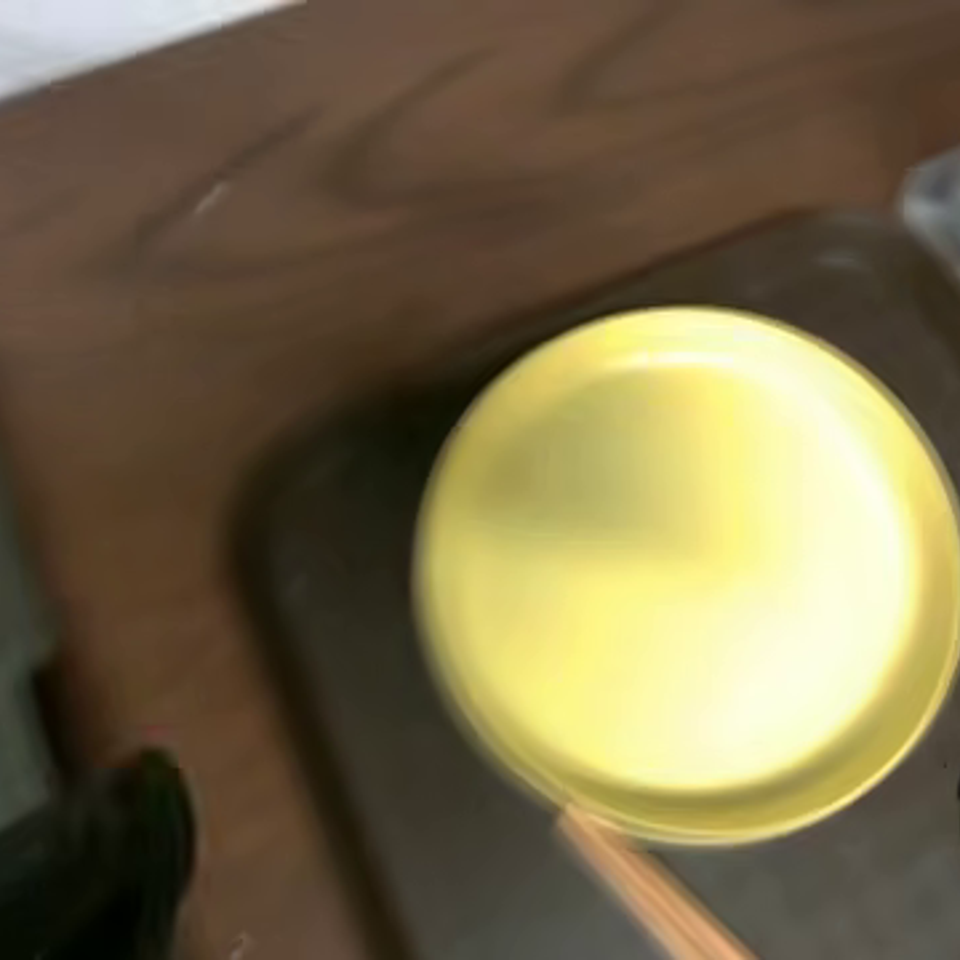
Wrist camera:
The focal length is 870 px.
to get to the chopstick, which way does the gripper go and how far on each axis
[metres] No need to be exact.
0.03 m right; 0.17 m down; 0.12 m forward.
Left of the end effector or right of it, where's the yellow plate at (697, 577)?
Right.
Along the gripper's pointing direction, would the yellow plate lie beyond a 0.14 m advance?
Yes.
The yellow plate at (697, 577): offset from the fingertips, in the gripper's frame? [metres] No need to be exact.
0.05 m right; 0.10 m down; 0.20 m forward.
